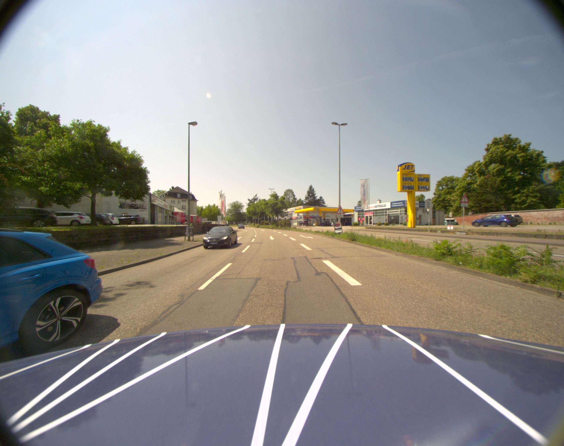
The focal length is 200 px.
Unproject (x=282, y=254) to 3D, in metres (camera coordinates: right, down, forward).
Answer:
(-0.02, 1.53, 10.52)

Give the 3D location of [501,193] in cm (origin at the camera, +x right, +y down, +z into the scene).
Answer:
(4471, -654, 4066)

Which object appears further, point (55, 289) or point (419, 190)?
point (419, 190)

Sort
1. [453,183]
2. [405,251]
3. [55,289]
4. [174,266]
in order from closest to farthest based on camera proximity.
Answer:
[55,289], [174,266], [405,251], [453,183]

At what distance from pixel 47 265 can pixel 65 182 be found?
59.1ft

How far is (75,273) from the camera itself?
9.53 feet

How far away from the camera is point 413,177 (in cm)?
2386

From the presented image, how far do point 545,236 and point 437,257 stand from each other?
1170 centimetres

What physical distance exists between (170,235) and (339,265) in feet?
60.2

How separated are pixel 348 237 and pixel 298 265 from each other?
7.53m

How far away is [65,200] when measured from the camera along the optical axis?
2295cm

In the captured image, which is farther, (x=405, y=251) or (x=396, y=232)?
(x=396, y=232)

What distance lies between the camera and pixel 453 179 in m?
68.2

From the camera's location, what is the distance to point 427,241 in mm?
13958

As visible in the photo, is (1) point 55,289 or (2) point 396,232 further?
(2) point 396,232

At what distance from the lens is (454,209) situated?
205 feet

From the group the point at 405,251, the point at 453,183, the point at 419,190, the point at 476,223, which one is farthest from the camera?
the point at 453,183

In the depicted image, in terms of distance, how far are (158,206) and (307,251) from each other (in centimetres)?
3938

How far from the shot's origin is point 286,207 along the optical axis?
48.4 meters

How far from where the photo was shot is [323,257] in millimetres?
9246

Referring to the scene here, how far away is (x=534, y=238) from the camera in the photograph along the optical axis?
41.3ft

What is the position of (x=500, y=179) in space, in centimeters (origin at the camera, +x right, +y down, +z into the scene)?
(4369, -914, 3981)

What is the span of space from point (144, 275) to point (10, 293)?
484 centimetres
